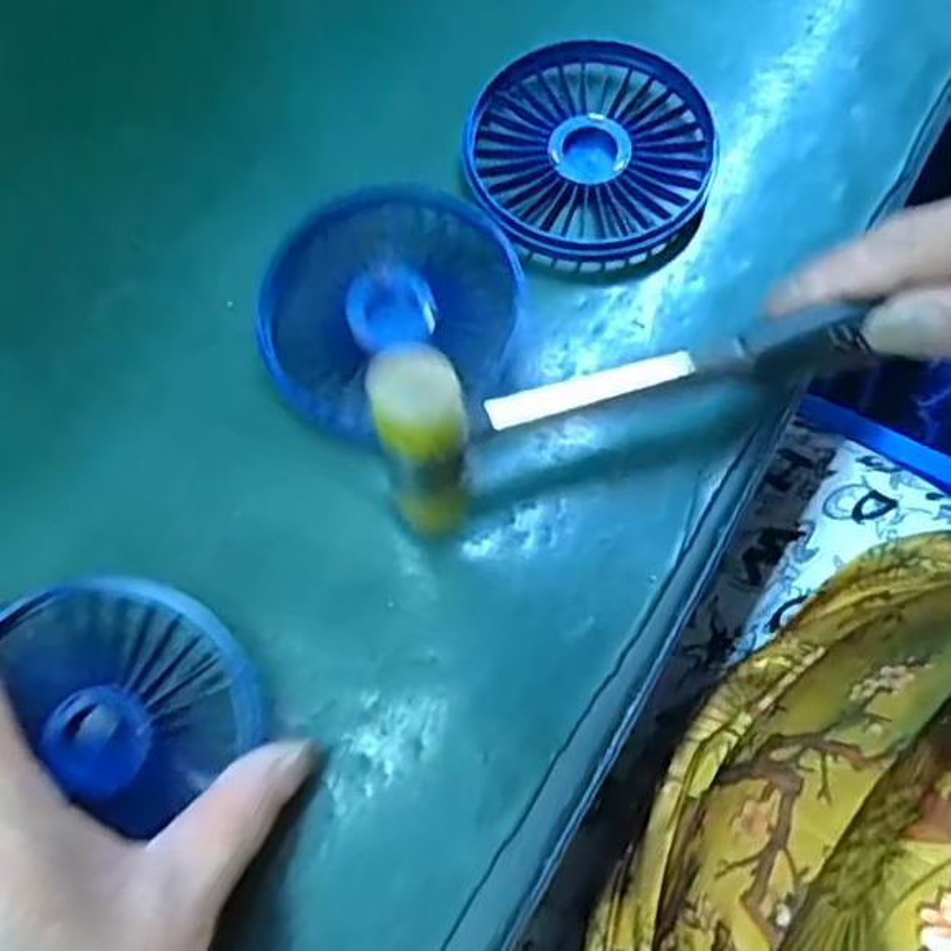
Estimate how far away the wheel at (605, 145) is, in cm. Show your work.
Edge pixels: (462, 158), (716, 158)
True size ≈ 9.0 cm
Size in pixels = 716 - 462 = 254 px
Focal length ≈ 930 px
Depth = focal length * true size / size in pixels = 930 * 9.0 / 254 = 33.0 cm
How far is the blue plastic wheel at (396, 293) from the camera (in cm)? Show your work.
Edge pixels: (257, 315), (520, 315)
True size ≈ 8.8 cm
Size in pixels = 520 - 257 = 263 px
Depth = focal length * true size / size in pixels = 930 * 8.8 / 263 = 31.1 cm
